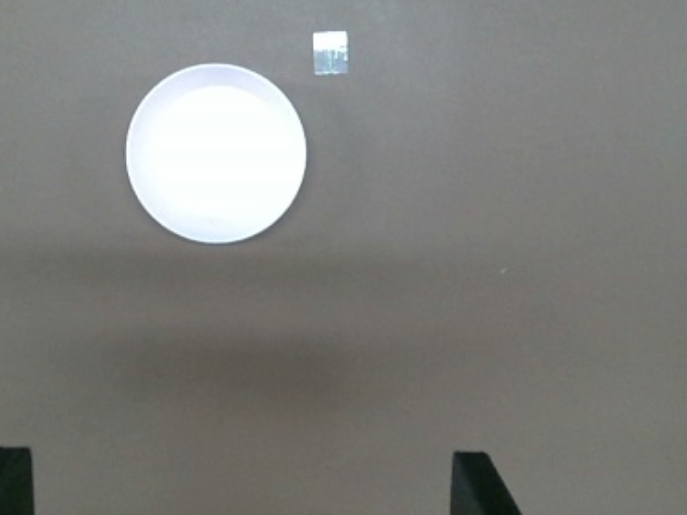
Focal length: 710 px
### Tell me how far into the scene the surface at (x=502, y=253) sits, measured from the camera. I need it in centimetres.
55.2 centimetres

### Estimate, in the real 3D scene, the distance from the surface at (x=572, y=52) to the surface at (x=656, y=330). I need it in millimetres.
229 millimetres

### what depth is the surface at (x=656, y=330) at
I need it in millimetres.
582 millimetres

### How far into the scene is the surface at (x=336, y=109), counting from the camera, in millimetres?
512 millimetres

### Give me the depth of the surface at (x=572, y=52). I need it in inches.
20.6 inches

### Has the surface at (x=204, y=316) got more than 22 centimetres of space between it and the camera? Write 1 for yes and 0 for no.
1

